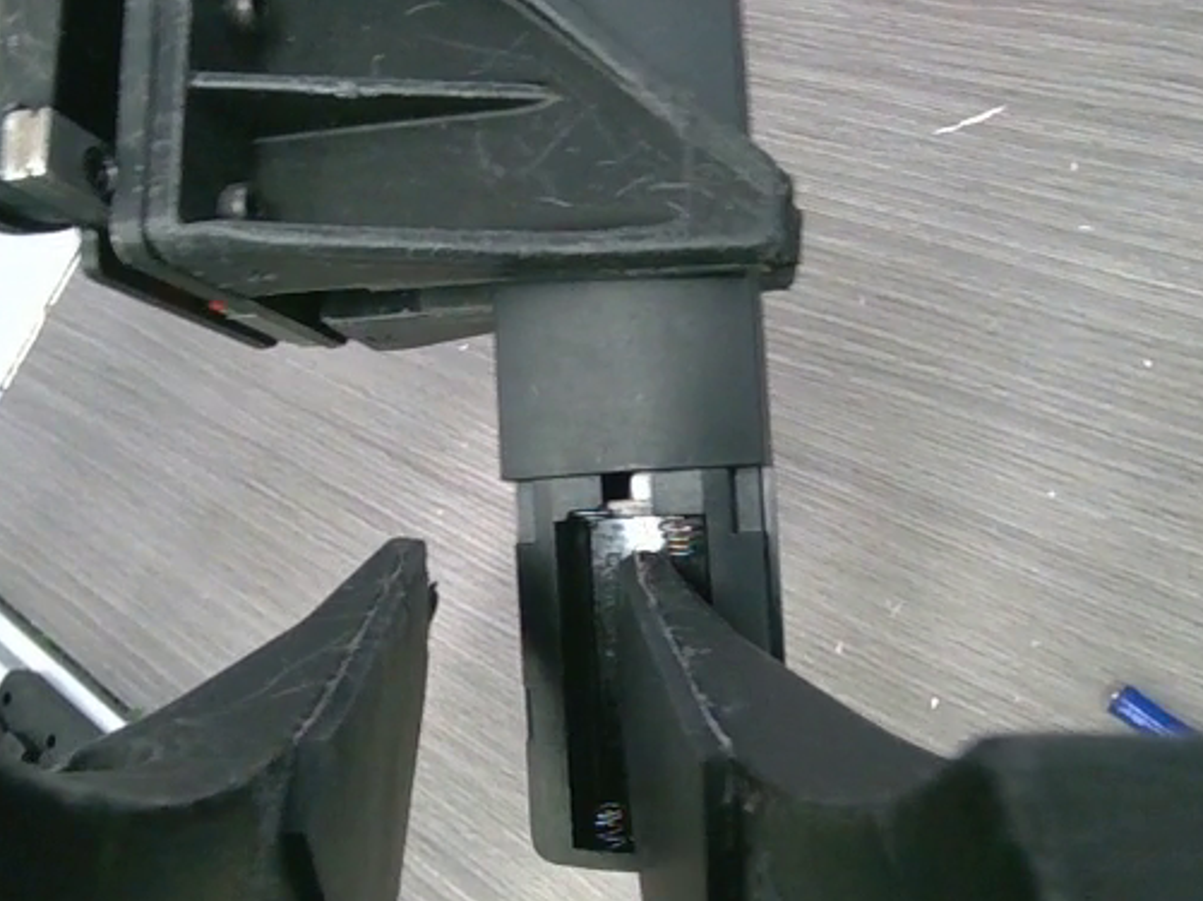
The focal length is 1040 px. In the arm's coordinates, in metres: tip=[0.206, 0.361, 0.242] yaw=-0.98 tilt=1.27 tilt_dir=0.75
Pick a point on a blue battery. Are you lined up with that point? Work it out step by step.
Blue battery: pixel (1132, 705)
Going straight down, the gripper lands at: (520, 575)
Offset right in the image ~ 0.089 m
Offset up in the image ~ 0.000 m
Image right, in the arm's axes = (cos(yaw), sin(yaw)) = (cos(-0.98), sin(-0.98)) = (0.557, -0.830)
Image up, in the arm's axes = (-sin(yaw), cos(yaw)) = (0.830, 0.557)
Move = offset right * image right + offset up * image up = 0.089 * (0.557, -0.830) + 0.000 * (0.830, 0.557) = (0.050, -0.074) m
New position = tip + move = (0.206, 0.361) + (0.050, -0.074) = (0.256, 0.287) m
Length of the move = sqrt(0.050**2 + (-0.074)**2) = 0.089 m
Lined up (within 0.02 m)? 0.089 >= 0.02, so no
